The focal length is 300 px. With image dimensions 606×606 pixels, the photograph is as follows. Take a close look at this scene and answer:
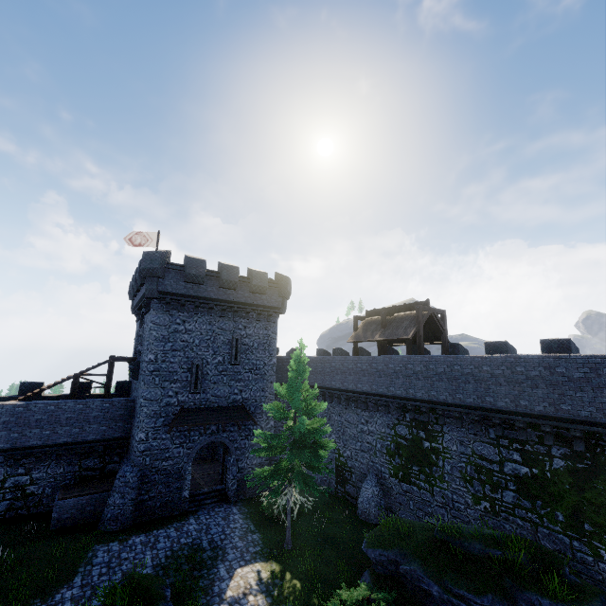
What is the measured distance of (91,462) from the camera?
20.5 metres

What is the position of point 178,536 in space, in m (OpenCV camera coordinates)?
(-6.86, 12.87, 16.70)

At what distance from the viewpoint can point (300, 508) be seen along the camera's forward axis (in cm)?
2014

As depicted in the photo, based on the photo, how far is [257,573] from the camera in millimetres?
13891

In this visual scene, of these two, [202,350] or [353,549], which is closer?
[353,549]

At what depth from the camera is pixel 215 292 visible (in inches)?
901

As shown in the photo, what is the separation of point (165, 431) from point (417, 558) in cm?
1598

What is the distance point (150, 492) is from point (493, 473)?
19.6 meters

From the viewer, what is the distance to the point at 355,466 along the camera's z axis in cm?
2230

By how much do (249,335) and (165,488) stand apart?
1145 cm

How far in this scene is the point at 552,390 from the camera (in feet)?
42.4

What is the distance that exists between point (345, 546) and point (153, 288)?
1929cm

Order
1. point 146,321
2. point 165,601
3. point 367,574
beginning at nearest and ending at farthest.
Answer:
point 165,601 → point 367,574 → point 146,321

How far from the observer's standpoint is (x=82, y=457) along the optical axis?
20.3 m

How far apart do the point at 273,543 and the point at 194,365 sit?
1169 cm

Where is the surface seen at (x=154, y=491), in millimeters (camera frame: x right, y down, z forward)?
(-9315, 11875, 19047)

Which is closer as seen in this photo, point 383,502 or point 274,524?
point 274,524

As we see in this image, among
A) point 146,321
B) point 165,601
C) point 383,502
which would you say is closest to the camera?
point 165,601

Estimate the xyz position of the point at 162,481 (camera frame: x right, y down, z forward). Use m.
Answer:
(-9.01, 11.44, 19.42)

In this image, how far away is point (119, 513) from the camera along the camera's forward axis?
57.5ft

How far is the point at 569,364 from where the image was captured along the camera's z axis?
41.3ft

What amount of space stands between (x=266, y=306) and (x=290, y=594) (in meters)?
17.4
